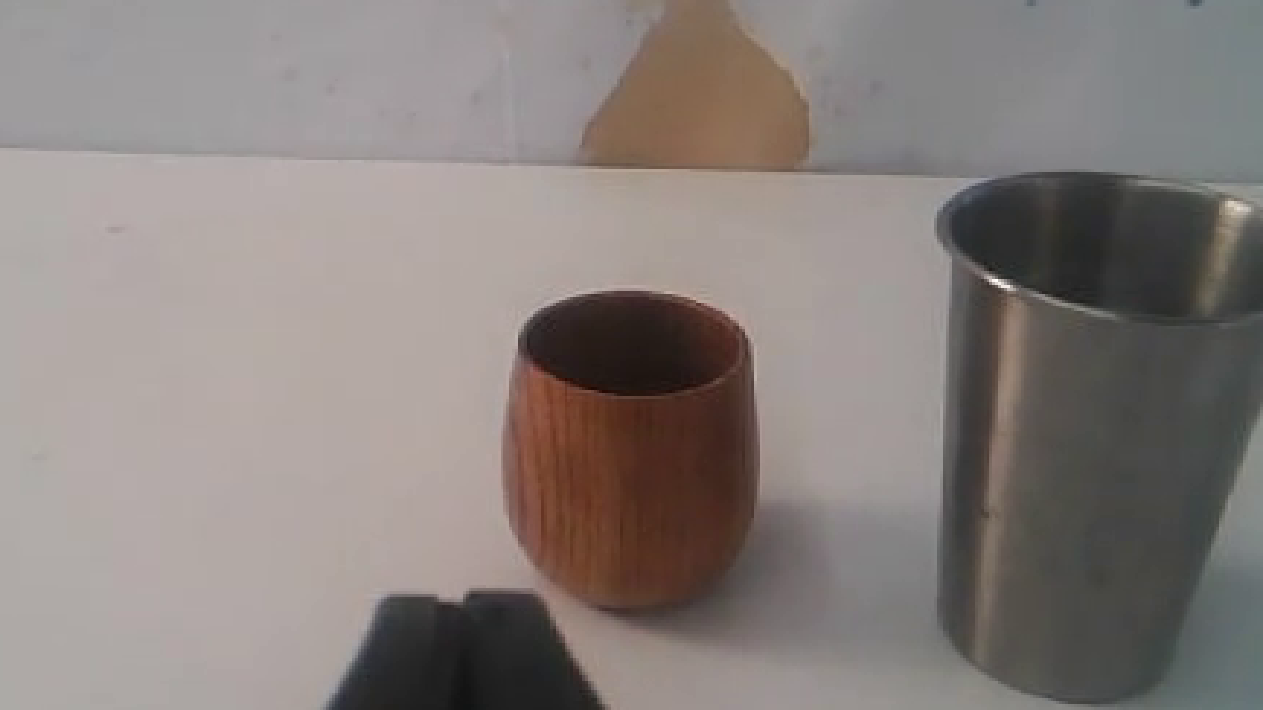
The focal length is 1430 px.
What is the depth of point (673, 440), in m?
0.38
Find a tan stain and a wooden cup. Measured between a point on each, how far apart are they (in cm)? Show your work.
Tan stain: pixel (702, 94), depth: about 71.2 cm
Wooden cup: pixel (630, 429), depth: about 37.8 cm
Offset across the image: about 15.7 cm
Depth offset = 71.2 - 37.8 = 33.4 cm
Total distance = sqrt(offset across the image^2 + depth offset^2) = sqrt(15.7^2 + 33.4^2) = 36.9 cm
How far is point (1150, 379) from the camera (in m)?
0.33
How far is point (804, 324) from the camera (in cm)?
57.7
